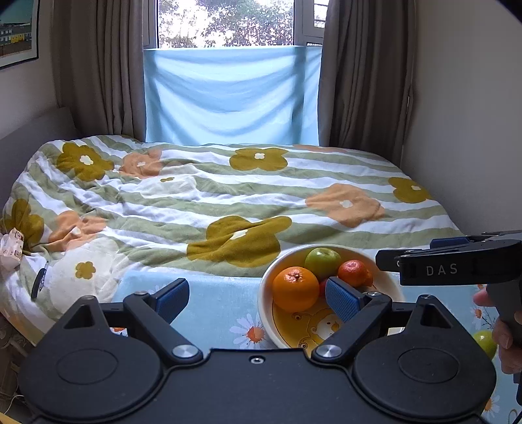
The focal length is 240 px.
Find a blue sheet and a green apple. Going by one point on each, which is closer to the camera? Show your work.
Blue sheet: pixel (225, 95), depth: about 134.1 cm
Green apple: pixel (323, 261), depth: about 31.5 cm
Depths: 31.5 < 134.1
Closer: green apple
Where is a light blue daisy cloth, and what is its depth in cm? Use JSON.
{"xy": [220, 315], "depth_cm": 30.6}
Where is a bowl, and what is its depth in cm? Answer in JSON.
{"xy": [307, 328], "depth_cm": 28.4}
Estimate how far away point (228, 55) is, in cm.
119.2
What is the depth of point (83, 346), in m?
0.053
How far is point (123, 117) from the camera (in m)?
1.262
